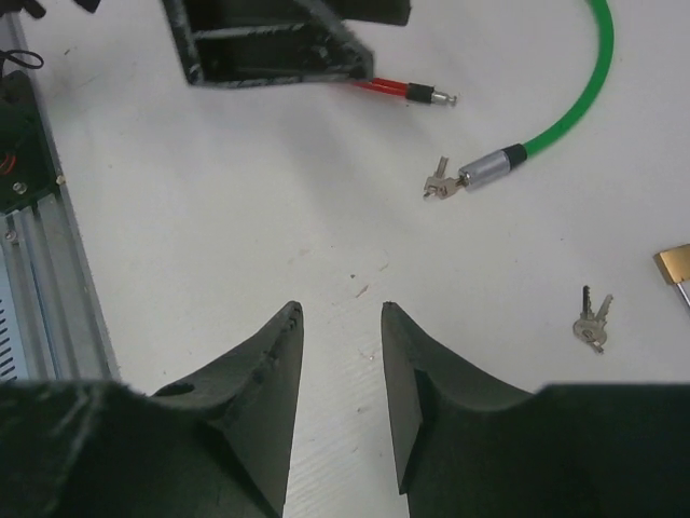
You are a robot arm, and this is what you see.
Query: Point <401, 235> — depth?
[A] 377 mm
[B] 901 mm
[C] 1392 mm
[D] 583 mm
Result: A
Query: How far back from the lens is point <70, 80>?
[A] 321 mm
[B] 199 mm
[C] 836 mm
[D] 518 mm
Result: D
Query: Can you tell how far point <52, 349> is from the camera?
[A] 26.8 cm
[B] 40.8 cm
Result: B
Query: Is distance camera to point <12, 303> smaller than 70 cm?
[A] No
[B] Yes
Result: B
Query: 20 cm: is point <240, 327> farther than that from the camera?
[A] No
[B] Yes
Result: B
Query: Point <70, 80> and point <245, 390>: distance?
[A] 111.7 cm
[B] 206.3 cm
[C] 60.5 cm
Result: C
